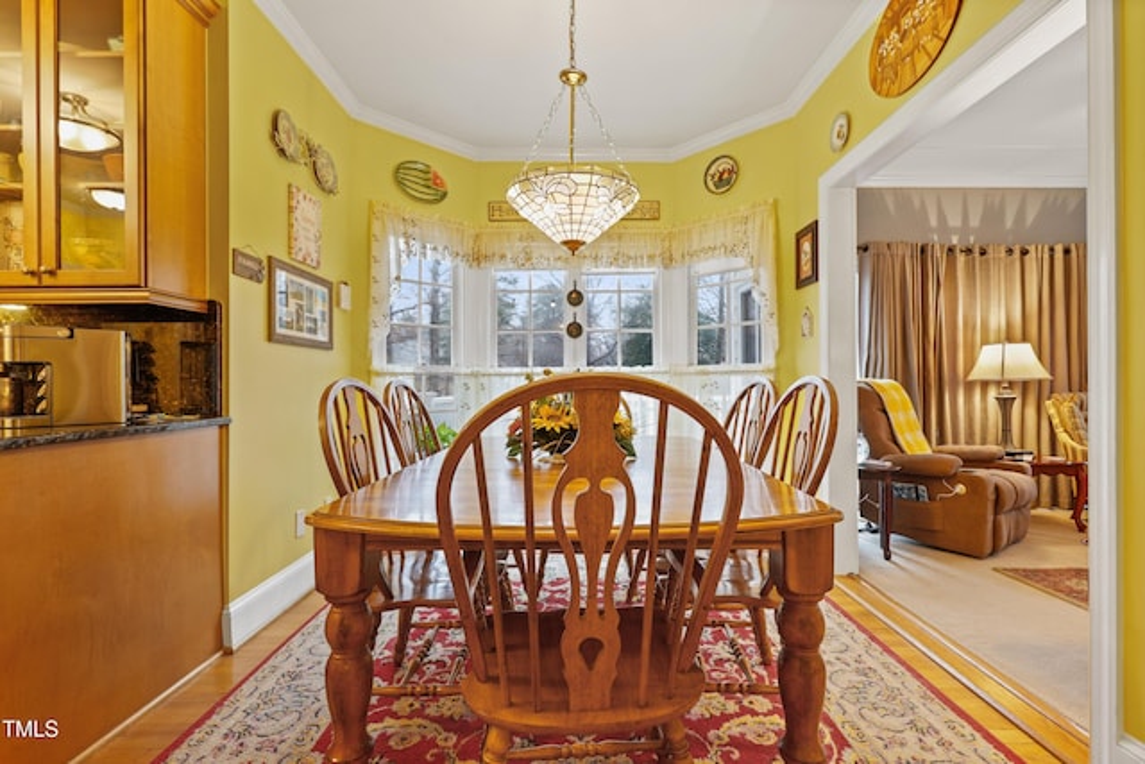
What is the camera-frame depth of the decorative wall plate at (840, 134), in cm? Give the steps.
Edge pixels: (843, 111), (837, 152)
True span across the view ~ 20.4 cm
Span in pixels = sqrt((843 - 837)**2 + (152 - 111)**2) = 41 px
Focal length ~ 600 px
Depth = focal length * true span / span in pixels = 600 * 20.4 / 41 = 298.5 cm
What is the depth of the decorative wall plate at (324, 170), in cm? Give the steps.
Edge pixels: (314, 141), (332, 195)
True span across the view ~ 30.0 cm
Span in pixels = sqrt((332 - 314)**2 + (195 - 141)**2) = 57 px
Depth = focal length * true span / span in pixels = 600 * 30.0 / 57 = 315.8 cm
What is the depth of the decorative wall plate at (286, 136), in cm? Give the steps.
Edge pixels: (279, 108), (297, 163)
True span across the view ~ 26.4 cm
Span in pixels = sqrt((297 - 279)**2 + (163 - 108)**2) = 58 px
Depth = focal length * true span / span in pixels = 600 * 26.4 / 58 = 273.1 cm
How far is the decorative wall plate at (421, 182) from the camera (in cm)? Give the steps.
Edge pixels: (394, 168), (448, 195)
True span across the view ~ 40.1 cm
Span in pixels = sqrt((448 - 394)**2 + (195 - 168)**2) = 60 px
Depth = focal length * true span / span in pixels = 600 * 40.1 / 60 = 401.0 cm
